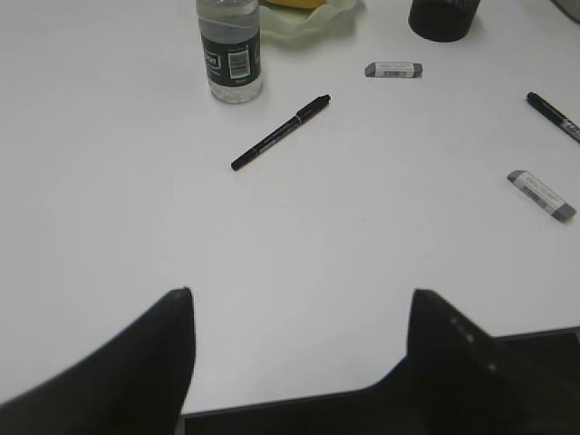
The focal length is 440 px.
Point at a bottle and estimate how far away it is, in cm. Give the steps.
Position in the image: (228, 22)
Opposite edges: (204, 52), (259, 50)
Apparent span = √((259 − 204)² + (52 − 50)²) = 55 px
Real span ≈ 5.5 cm
Depth = focal length × real span / apparent span = 440 × 5.5 / 55 = 44.0 cm
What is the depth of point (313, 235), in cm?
40.1
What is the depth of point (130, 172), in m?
0.437
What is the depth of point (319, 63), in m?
0.535
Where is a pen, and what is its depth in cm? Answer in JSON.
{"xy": [309, 111], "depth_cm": 47.8}
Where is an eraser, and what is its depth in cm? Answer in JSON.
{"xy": [545, 197], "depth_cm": 42.1}
